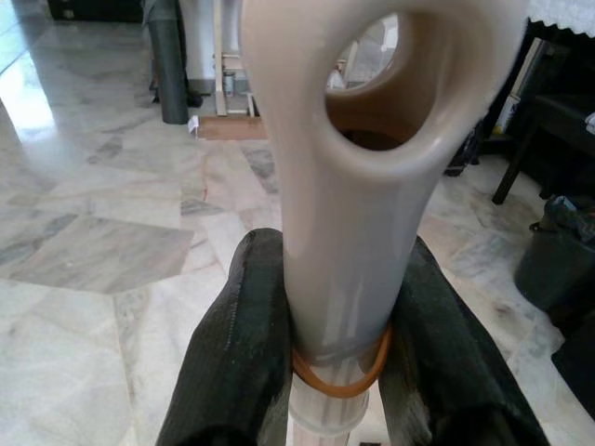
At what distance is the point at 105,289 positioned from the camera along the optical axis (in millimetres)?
1005

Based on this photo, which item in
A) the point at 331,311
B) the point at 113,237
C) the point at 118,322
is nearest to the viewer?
the point at 331,311

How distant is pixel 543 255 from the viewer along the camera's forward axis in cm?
103.6

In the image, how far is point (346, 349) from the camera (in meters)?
0.067

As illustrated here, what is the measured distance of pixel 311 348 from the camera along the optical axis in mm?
68

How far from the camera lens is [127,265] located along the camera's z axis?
1074 millimetres

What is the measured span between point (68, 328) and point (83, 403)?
202mm

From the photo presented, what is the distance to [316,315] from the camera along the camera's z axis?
63mm

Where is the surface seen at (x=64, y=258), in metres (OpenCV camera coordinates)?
(-0.668, 0.107, 1.070)

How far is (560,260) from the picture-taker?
39.14 inches

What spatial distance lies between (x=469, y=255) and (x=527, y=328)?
0.935 feet

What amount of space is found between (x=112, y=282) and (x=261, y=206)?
53.4 cm

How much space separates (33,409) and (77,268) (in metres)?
0.384

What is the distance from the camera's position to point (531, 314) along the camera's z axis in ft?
3.514

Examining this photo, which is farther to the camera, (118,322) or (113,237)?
(113,237)

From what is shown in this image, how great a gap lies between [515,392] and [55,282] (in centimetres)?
117.8

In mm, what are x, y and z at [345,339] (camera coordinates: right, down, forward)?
(8, 21, 66)

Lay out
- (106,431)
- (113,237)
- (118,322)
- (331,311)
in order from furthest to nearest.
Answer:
(113,237), (118,322), (106,431), (331,311)

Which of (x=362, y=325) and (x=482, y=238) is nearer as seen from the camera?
(x=362, y=325)

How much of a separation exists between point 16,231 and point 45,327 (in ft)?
1.317

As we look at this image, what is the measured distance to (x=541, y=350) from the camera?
38.52 inches

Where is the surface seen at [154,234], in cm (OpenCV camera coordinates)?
(-45.4, 4.2, 118.1)

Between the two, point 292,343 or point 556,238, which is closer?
point 292,343
